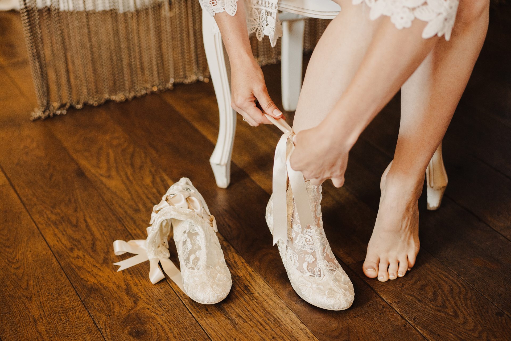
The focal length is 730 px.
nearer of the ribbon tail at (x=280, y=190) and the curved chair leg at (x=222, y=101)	The ribbon tail.
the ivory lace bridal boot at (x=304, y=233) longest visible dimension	31.9 centimetres.
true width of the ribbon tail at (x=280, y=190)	2.1 centimetres.
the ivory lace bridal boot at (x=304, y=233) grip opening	8.1 centimetres.
